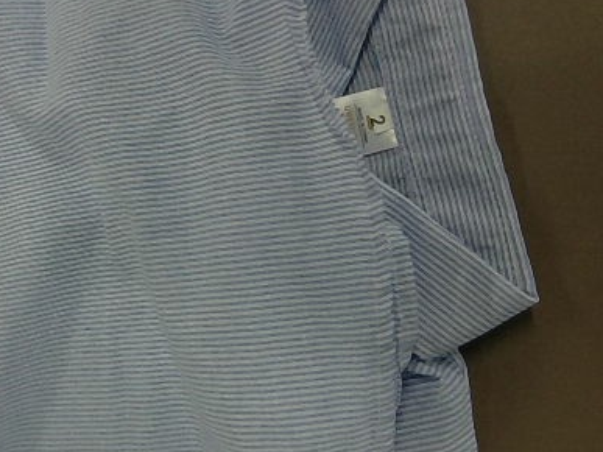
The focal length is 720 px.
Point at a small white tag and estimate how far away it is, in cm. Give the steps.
Position in the image: (366, 113)
Opposite edges: (358, 93), (375, 151)
Span in pixels = √((375 − 358)² + (151 − 93)²) = 60 px
Actual span ≈ 2.6 cm
Distance from the camera = focal length × actual span / span in pixels = 720 × 2.6 / 60 = 31.2 cm
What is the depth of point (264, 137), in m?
0.277
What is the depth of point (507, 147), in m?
0.281
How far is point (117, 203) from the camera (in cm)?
31.1
